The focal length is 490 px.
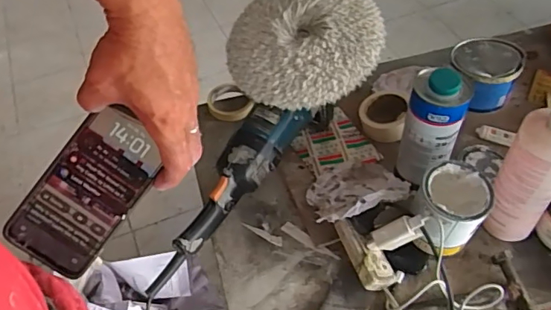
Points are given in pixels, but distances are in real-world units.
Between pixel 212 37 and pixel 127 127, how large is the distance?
78.73 inches

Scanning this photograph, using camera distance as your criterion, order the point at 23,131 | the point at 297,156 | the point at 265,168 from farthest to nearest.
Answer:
the point at 23,131, the point at 297,156, the point at 265,168

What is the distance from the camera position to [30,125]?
2.051 metres

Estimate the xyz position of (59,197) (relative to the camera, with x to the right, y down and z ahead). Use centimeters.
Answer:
(-19.5, 3.9, 44.2)

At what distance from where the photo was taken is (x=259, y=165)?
80.5 cm

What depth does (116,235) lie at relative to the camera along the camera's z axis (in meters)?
1.600

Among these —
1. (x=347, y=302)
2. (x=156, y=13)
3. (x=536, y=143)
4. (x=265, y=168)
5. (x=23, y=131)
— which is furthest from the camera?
(x=23, y=131)

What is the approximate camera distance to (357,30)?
78.9 centimetres

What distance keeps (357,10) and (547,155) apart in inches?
14.50

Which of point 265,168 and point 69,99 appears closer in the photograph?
point 265,168

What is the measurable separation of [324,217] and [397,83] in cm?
41.5

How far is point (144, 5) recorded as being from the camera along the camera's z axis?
34.5cm

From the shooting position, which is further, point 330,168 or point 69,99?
point 69,99

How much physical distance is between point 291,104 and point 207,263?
0.884m

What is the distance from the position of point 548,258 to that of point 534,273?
38 mm

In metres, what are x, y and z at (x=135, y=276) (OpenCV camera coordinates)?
(-0.387, 0.335, 1.352)

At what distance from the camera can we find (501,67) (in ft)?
3.091

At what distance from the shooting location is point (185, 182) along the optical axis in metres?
1.658

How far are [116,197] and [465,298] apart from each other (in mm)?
531

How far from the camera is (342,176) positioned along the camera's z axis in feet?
2.869

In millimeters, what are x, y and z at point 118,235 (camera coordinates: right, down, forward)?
(-516, 262, 1599)

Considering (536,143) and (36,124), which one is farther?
(36,124)

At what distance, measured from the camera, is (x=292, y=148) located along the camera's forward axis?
0.930m
